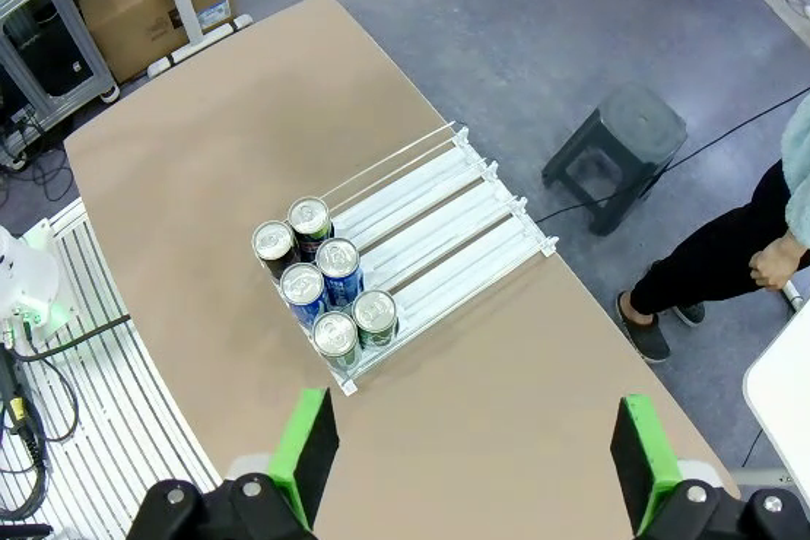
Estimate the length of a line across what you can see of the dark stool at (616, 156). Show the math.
Real size ≈ 28.4 cm
Endpoints: (582, 126), (650, 186)
Size in pixels = √((650 - 582)² + (186 - 126)²) = 91 px
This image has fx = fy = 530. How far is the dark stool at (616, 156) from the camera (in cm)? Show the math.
Depth = focal length × real size / size in pixels = 530 × 28.4 / 91 = 165.4 cm
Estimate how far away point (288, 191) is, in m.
0.780
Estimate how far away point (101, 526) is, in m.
0.664
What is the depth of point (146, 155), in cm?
76.6
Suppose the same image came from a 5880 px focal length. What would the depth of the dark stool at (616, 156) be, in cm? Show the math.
Depth = focal length × real size / size in pixels = 5880 × 28.4 / 91 = 1835.1 cm
